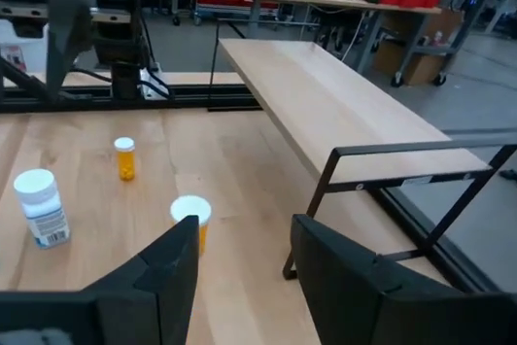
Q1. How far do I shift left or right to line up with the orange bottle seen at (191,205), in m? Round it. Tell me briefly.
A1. For the orange bottle seen at (191,205): 0.04 m left.

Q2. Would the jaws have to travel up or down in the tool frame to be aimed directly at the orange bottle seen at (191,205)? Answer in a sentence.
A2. To aim directly at the orange bottle seen at (191,205), the end effector must shift, in its own frame, down.

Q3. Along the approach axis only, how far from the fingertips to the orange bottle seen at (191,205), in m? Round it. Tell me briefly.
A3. Roughly 0.22 m.

